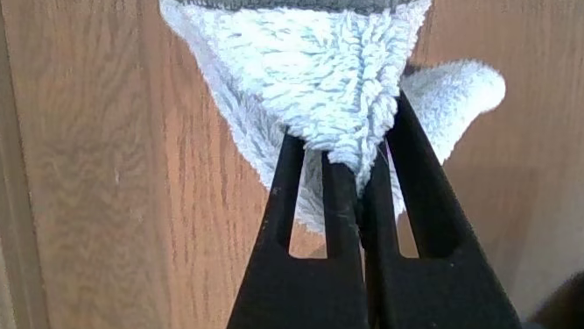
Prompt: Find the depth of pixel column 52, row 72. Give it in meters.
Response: about 0.497 m

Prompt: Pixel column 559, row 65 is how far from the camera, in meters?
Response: about 0.500 m

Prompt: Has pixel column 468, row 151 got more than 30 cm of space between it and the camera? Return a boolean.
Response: true

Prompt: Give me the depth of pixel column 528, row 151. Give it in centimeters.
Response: about 54.1 cm

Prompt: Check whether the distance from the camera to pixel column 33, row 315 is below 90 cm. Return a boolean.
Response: true

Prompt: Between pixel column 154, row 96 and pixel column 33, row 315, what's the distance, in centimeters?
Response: about 26.2 cm

